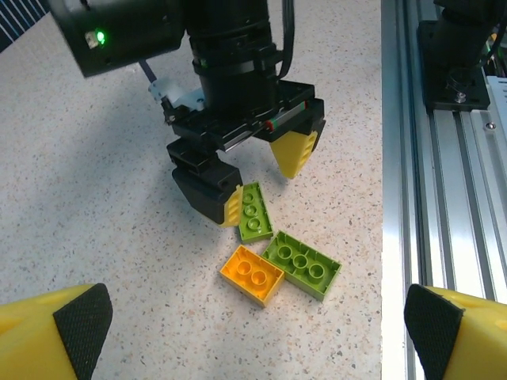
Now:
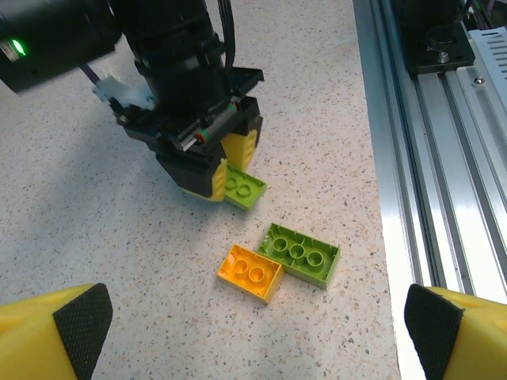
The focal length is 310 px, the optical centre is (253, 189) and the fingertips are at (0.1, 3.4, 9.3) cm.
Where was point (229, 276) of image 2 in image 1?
[231, 275]
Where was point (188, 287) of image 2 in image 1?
[188, 280]
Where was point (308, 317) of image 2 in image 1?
[302, 325]
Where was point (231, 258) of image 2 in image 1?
[235, 258]
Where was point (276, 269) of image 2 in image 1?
[279, 276]
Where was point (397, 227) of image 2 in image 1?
[395, 252]
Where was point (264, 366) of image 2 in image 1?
[254, 365]
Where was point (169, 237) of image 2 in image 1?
[175, 228]
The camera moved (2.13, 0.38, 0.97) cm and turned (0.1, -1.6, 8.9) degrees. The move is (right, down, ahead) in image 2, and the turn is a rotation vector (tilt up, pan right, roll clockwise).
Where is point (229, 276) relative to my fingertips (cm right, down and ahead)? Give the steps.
Same point in image 1: (231, 275)
Lens distortion: small
Corrected for the turn = (231, 275) rotated by (-0.1, 1.6, -8.9) degrees = (253, 277)
Parallax in x = 253 - 229 = 24 px
Pixels from centre = 253 - 253 = 0 px
Depth = (focal length * move right - pixels from centre * move ahead) / parallax = (310 * 2.13 - 0 * 0.97) / 24 = (660.3 - 0) / 24 = 660.3 / 24 = 27.5 cm
Right of the camera = (x - centre x) * depth / focal length = (229 - 253) * 27.5 / 310 = -2.1 cm
Down from the camera = (y - centre y) * depth / focal length = (276 - 189) * 27.5 / 310 = 7.7 cm
From the fingertips = (right, down, depth) - fingertips = (-2.1, 7.7, 27.5) - (0.1, 3.4, 9.3) = (-2.2, 4.3, 18.2) cm
Would the fingertips close on that exact spot? no
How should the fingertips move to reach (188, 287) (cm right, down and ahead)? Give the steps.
Same point in image 1: (188, 280)
Lens distortion: small
Corrected for the turn = (188, 280) rotated by (-0.1, 1.6, -8.9) degrees = (212, 288)
Parallax in x = 212 - 188 = 24 px
Pixels from centre = 212 - 253 = -41 px
Depth = (focal length * move right - pixels from centre * move ahead) / parallax = (310 * 2.13 - (-41) * 0.97) / 24 = (660.3 - (-39.77)) / 24 = 700.07 / 24 = 29.2 cm
Right of the camera = (x - centre x) * depth / focal length = (188 - 253) * 29.2 / 310 = -6.1 cm
Down from the camera = (y - centre y) * depth / focal length = (287 - 189) * 29.2 / 310 = 9.2 cm
From the fingertips = (right, down, depth) - fingertips = (-6.1, 9.2, 29.2) - (0.1, 3.4, 9.3) = (-6.2, 5.8, 19.9) cm
Would the fingertips close on that exact spot? no
